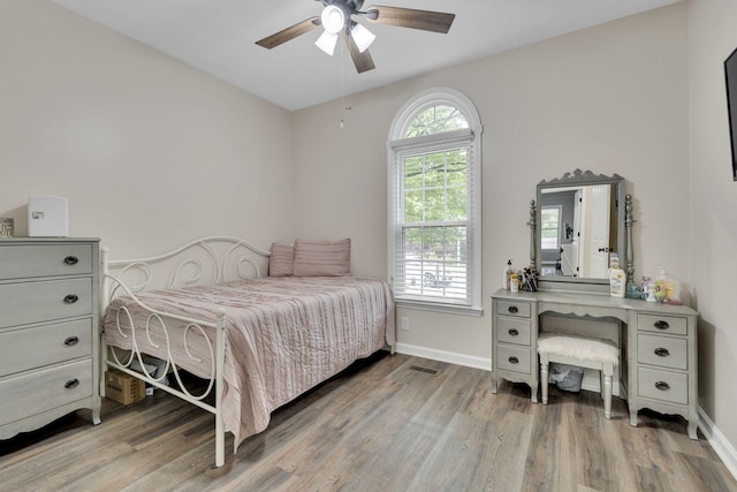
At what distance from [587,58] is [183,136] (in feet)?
10.9

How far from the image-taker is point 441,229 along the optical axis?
121 inches

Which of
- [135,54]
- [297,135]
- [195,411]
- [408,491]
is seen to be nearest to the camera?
[408,491]

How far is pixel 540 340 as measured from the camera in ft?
7.45

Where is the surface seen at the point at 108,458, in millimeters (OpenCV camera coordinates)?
(-1331, 1086, 1678)

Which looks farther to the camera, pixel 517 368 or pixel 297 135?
pixel 297 135

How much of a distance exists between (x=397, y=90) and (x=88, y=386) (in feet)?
10.9

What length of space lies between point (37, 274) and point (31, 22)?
163cm

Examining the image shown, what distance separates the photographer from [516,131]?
2691 mm

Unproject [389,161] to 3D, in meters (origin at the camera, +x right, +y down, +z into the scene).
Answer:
(0.21, -0.83, 3.25)

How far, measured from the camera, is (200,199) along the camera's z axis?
3037mm

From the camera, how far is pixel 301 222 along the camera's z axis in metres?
3.94

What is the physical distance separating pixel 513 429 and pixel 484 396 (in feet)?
1.33

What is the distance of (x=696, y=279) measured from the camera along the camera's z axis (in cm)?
204

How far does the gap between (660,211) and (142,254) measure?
151 inches

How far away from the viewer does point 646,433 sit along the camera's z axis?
6.20 ft

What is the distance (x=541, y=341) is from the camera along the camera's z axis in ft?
7.39

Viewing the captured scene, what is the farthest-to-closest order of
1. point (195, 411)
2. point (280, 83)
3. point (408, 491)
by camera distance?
point (280, 83) → point (195, 411) → point (408, 491)

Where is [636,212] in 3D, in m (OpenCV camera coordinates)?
(1.88, -0.23, 2.30)

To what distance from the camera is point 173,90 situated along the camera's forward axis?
2799mm

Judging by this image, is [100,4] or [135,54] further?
[135,54]

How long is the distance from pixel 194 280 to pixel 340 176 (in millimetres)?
1789
